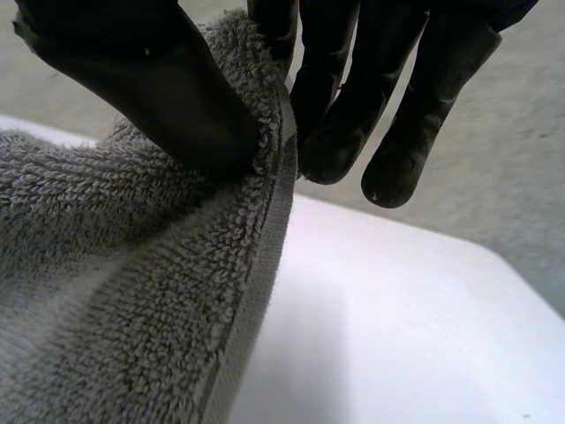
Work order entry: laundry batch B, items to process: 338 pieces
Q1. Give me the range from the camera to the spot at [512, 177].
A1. 597 millimeters

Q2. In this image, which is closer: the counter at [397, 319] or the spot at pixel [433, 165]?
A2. the counter at [397, 319]

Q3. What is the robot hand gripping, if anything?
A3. The edge of a gray towel

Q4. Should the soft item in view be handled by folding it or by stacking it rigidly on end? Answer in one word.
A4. Folding

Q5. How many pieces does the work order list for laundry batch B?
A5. The work order lists 338 pieces for laundry batch B.

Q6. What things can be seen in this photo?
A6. A black robotic hand, a gray terry towel, a white tabletop and a gray floor are in view.

